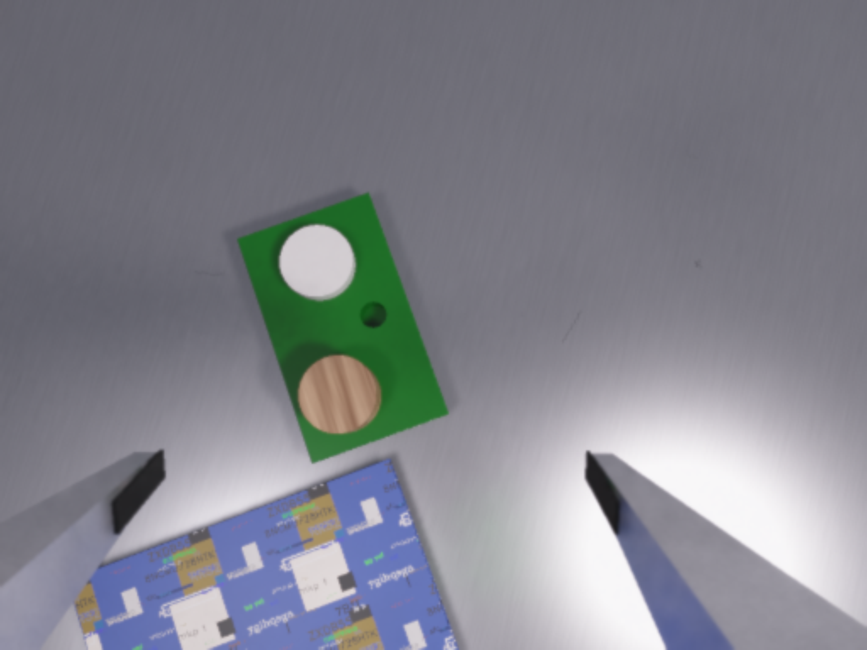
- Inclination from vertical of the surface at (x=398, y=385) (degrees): 90
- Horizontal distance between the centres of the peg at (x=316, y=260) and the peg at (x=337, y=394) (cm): 6
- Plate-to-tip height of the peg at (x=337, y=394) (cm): 2
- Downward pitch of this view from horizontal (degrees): 82
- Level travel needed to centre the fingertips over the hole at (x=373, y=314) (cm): 6
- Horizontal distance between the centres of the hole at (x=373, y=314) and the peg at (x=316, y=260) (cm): 3
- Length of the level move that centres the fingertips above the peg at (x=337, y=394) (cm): 3
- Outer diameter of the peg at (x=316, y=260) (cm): 3
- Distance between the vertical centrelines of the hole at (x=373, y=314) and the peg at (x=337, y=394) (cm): 4
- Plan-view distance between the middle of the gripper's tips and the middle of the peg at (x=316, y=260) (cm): 9
